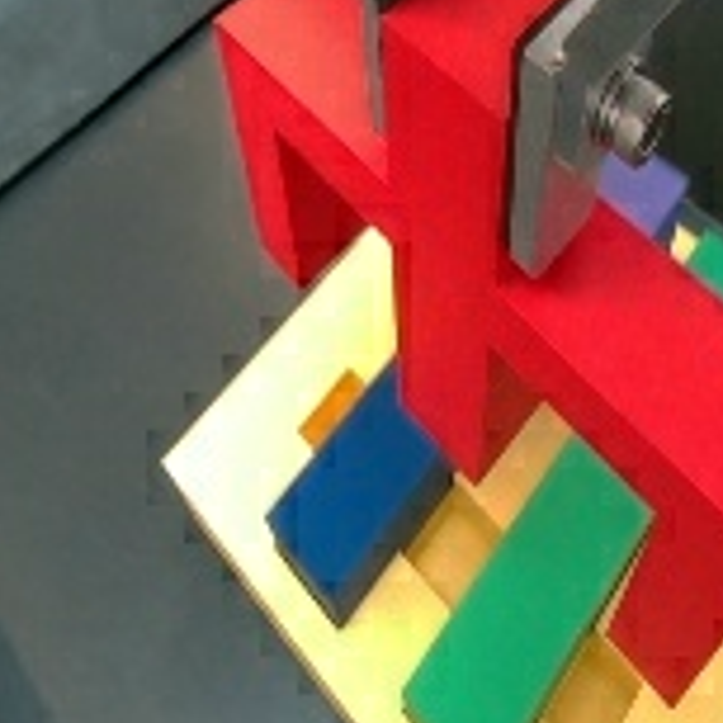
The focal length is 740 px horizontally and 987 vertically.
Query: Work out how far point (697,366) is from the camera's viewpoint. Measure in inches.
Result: around 5.3 inches
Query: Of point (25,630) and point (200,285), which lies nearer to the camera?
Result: point (25,630)
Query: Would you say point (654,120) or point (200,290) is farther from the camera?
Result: point (200,290)
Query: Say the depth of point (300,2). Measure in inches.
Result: around 7.4 inches
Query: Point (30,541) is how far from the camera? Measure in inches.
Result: around 15.2 inches
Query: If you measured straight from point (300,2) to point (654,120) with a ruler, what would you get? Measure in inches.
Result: around 4.3 inches
